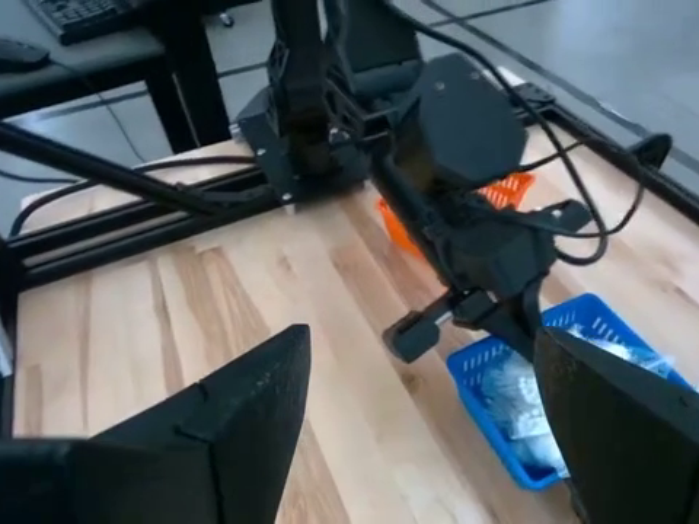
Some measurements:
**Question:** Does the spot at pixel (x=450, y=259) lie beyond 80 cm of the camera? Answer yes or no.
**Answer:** no

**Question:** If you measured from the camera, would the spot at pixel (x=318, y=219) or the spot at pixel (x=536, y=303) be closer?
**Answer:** spot at pixel (x=536, y=303)

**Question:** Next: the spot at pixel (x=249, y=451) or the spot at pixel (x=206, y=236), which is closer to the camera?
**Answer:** spot at pixel (x=249, y=451)

